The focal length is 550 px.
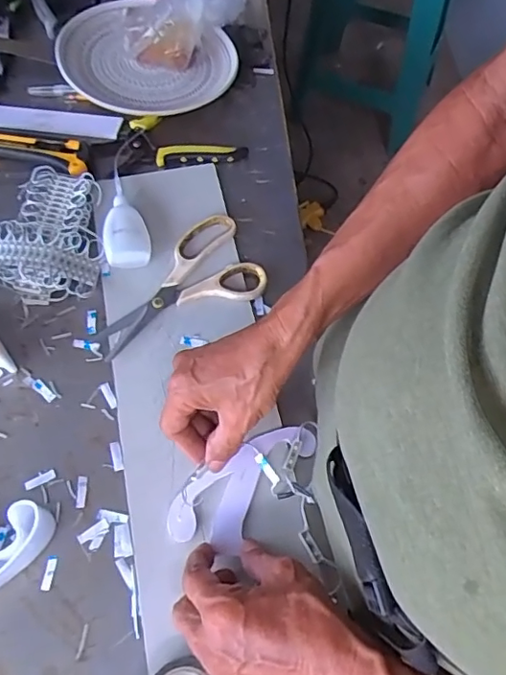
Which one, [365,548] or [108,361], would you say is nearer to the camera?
[365,548]

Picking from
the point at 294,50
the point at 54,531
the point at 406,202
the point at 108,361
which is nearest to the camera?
the point at 406,202

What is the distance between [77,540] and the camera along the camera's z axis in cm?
44.5

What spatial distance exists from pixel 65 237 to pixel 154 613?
0.35m

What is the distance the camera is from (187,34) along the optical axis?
62.3 cm

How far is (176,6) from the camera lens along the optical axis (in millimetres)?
600

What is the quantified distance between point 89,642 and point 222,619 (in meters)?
0.13

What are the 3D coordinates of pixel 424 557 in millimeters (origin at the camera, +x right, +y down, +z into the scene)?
(78, 100, 251)

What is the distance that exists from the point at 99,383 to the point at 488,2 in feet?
5.93

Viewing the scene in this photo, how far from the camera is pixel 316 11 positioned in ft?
4.77

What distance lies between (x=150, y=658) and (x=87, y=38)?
647mm

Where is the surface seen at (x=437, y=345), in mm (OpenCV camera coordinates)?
(88, 4, 260)

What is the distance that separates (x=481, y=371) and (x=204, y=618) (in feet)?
0.76

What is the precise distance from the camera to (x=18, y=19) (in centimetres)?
71.4

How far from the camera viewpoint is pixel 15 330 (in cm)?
52.5

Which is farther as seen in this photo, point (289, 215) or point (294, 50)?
point (294, 50)

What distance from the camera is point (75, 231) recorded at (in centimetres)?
54.1

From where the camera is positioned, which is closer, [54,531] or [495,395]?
[495,395]

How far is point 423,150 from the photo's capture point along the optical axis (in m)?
0.38

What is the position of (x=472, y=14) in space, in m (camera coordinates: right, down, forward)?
(0.688, -1.009, 1.676)

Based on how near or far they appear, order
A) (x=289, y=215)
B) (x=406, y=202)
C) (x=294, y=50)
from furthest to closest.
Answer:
(x=294, y=50), (x=289, y=215), (x=406, y=202)

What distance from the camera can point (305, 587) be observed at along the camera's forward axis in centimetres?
35.8

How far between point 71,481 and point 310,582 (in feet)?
0.72
